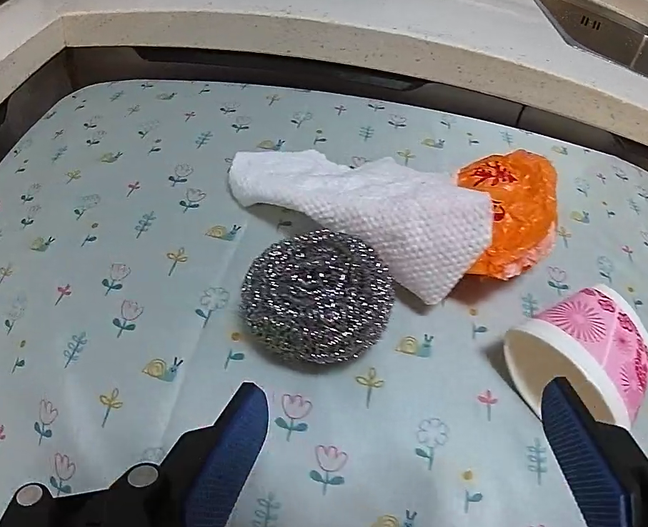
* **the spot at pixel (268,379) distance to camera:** 21.4 cm
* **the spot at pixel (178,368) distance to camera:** 21.5 cm
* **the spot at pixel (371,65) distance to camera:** 36.8 cm
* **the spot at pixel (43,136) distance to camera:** 34.2 cm
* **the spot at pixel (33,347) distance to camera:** 21.4 cm
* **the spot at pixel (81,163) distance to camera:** 31.6 cm
